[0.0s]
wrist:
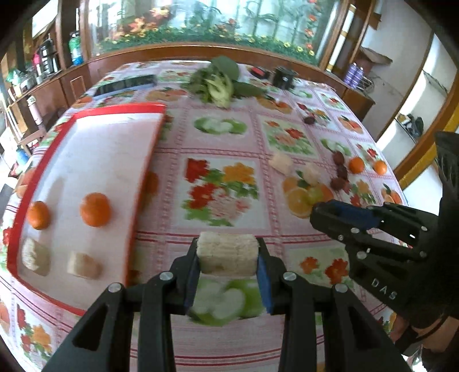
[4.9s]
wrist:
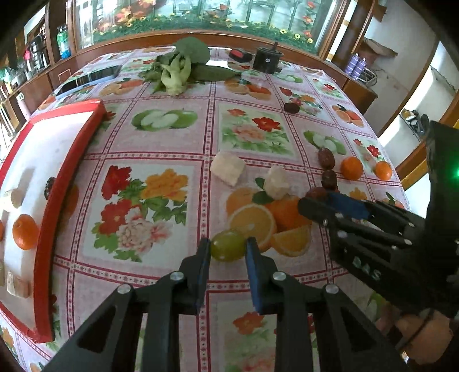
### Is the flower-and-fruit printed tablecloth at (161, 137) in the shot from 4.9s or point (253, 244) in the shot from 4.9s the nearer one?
point (253, 244) in the shot from 4.9s

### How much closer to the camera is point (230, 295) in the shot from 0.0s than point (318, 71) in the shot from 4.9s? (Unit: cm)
28.0 centimetres

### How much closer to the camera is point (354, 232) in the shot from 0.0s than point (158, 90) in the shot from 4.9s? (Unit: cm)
12.9 centimetres

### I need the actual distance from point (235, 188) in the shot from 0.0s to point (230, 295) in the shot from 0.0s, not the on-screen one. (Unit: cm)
12.0 centimetres

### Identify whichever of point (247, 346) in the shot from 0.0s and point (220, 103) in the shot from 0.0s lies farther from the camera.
point (220, 103) in the shot from 0.0s

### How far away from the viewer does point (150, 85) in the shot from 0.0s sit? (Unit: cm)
32.6 centimetres

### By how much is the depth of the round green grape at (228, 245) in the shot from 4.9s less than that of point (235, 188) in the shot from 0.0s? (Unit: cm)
9.8 centimetres

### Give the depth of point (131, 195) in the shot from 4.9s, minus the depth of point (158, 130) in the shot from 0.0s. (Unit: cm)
-6.7 centimetres

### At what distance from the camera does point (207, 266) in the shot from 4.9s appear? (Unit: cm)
9.4 centimetres

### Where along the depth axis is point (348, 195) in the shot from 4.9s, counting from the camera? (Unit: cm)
19.1 centimetres

